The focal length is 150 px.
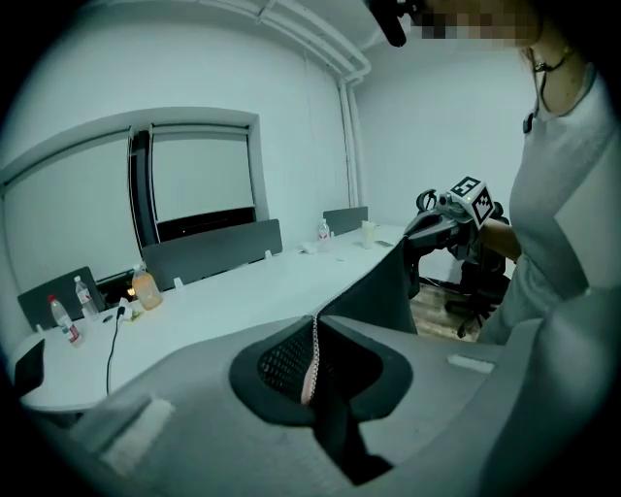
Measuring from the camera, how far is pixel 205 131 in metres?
0.711

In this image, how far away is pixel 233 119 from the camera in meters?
0.754

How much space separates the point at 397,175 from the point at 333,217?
97.9 cm

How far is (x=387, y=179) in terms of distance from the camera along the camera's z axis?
153.9 cm

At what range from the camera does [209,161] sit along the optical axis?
2.590 feet

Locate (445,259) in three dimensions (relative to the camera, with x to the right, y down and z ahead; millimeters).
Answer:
(1608, 163, 1407)

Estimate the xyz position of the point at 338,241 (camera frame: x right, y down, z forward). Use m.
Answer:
(0.216, -0.042, 1.220)

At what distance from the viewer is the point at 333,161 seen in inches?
54.22

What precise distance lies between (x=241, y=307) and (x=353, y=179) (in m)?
1.664

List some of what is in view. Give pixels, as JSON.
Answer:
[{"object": "amber bottle", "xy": [146, 287]}]

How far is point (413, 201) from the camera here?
141.6 cm

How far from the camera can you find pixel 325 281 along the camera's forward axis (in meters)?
0.621

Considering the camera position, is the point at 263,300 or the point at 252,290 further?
the point at 252,290

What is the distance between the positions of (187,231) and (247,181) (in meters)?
0.560

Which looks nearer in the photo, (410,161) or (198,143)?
(198,143)

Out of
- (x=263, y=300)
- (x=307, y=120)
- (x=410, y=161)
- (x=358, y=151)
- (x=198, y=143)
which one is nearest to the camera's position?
(x=263, y=300)

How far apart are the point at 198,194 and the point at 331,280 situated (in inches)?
38.18

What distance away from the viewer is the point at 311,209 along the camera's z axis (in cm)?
124.1
